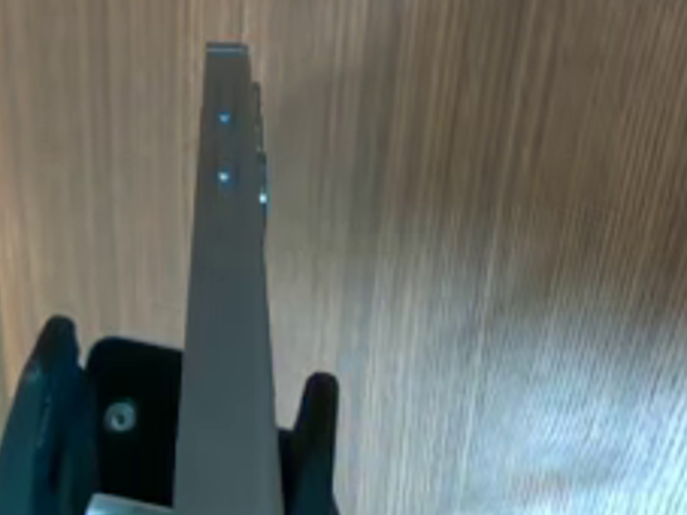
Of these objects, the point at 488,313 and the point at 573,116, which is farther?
the point at 488,313

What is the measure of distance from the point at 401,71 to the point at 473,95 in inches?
1.09

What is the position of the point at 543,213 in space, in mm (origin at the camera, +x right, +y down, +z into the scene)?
(62, -13, 327)

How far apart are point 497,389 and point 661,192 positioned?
0.094 meters

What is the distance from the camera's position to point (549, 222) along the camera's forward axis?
1.072 ft

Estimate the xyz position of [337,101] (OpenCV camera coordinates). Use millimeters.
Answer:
(-3, -55, 359)

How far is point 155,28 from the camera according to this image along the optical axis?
1.307 ft

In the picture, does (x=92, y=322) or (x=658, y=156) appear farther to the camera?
(x=92, y=322)

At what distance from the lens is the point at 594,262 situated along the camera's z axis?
32.2cm

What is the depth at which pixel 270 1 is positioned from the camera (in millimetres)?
362

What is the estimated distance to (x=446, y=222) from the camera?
13.72 inches

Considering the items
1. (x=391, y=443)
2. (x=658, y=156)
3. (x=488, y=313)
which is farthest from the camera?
(x=391, y=443)

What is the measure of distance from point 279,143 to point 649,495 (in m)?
0.182

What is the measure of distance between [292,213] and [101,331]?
150 millimetres

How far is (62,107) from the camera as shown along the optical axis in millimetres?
449

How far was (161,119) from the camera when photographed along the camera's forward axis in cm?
41.2

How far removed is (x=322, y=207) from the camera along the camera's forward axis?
0.379 meters

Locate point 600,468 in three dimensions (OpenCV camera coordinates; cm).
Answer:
(8.7, 7.3, 34.4)

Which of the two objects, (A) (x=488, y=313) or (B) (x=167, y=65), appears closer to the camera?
(A) (x=488, y=313)

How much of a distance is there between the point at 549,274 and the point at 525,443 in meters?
0.067

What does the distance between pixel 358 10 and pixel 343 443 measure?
0.176m

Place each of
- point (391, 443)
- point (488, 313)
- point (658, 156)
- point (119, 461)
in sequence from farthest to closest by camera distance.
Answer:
point (391, 443) > point (488, 313) > point (658, 156) > point (119, 461)

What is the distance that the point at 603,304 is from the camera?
1.065 ft
